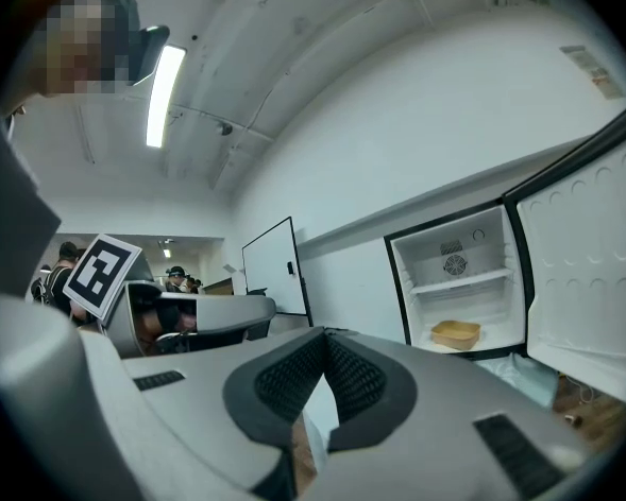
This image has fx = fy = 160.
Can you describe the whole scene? A fisheye camera looks along a grey gripper with dark, textured jaws in a room with white walls and a bright ceiling light. An open fridge with a tan container inside stands on the right, and a whiteboard is near the middle. On the left are a black-and-white square marker on another grey device and some people in the background.
Estimate how far from the lens point <454, 205> is. Reply in plain English. The z-distance from the camera to point <454, 205> is 76.7 cm.
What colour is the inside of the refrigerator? White
Is the open fridge at pixel <451, 258> more remote from the camera than point <424, 251>? Return a boolean. false
Say whether point <254, 263> is located less than 100 cm from the camera that shot this. Return a boolean. false
How far is it from the open fridge at pixel <451, 258> over to point <375, 372>? Reply in plain English. The Euclidean distance from the open fridge at pixel <451, 258> to point <375, 372> measures 70.9 cm.
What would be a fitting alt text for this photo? A wide-angle view past a gripper's jaws shows a white room with an open fridge on the right.
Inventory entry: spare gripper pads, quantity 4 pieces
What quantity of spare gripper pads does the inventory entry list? 4 pieces
